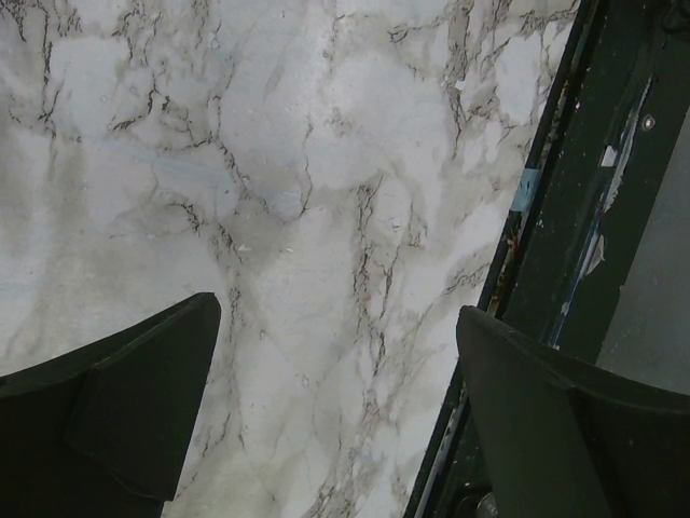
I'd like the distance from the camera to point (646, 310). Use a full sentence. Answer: The range from the camera to point (646, 310) is 15.4 inches.
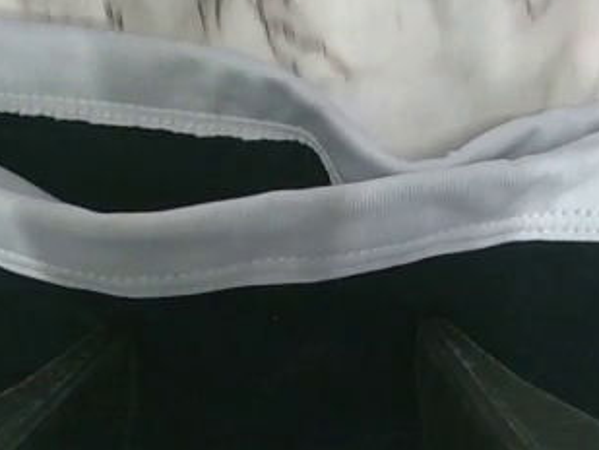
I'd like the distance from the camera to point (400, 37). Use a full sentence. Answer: The range from the camera to point (400, 37) is 5.5 inches.
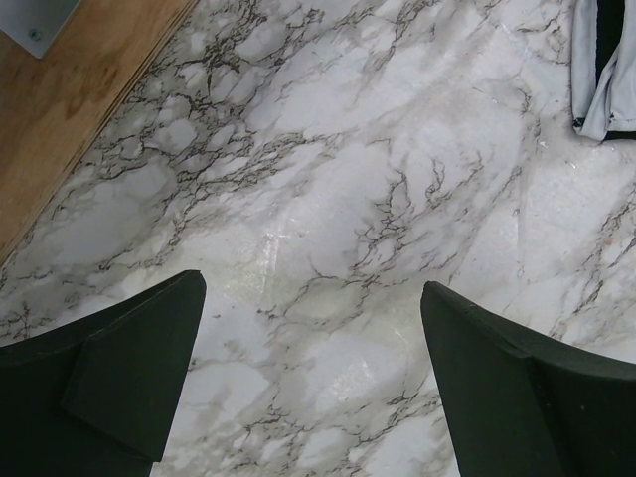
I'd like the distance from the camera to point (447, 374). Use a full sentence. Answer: The range from the camera to point (447, 374) is 4.5 inches.
